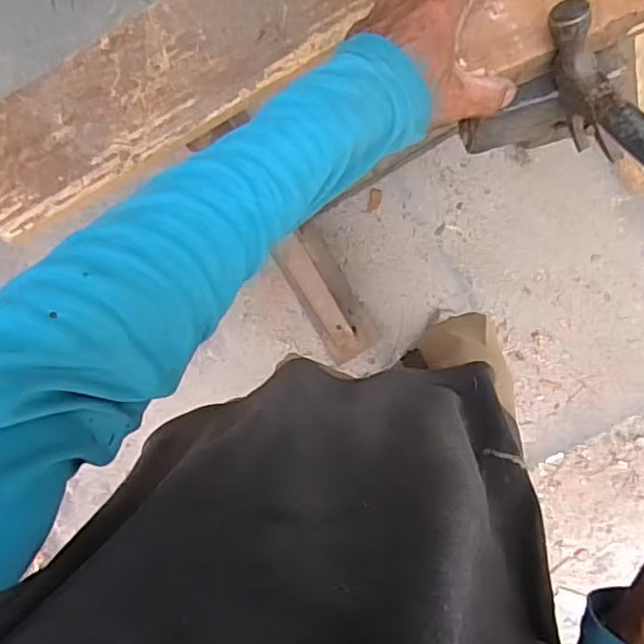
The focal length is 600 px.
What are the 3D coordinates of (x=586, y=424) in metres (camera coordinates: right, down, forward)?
(0.544, 0.211, 1.233)

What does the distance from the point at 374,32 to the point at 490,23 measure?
9.1 centimetres

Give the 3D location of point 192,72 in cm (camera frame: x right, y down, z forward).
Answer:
(-12.7, -24.4, 59.4)

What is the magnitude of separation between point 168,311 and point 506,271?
1.07 metres

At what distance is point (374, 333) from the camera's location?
4.179ft

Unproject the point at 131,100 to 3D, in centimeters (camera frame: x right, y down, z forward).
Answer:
(-18.8, -21.8, 59.8)

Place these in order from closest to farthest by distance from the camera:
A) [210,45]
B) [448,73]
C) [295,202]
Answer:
1. [295,202]
2. [448,73]
3. [210,45]

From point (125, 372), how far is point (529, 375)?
1098 mm

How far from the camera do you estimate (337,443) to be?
14.79 inches

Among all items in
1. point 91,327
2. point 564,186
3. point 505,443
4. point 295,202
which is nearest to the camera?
point 91,327

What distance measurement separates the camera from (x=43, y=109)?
60.7 cm

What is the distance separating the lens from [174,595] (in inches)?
7.87

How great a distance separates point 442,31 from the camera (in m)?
0.37

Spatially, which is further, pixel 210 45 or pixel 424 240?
pixel 424 240

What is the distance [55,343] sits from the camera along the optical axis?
271 millimetres

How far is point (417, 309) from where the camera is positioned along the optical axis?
1.28 meters

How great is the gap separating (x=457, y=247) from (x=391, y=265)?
14.3cm

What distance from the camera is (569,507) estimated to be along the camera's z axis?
1.25 m

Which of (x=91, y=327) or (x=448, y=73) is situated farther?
(x=448, y=73)

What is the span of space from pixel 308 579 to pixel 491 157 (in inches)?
46.28

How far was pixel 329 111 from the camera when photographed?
342mm

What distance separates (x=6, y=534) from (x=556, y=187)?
1.24m

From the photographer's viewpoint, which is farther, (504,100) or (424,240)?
(424,240)
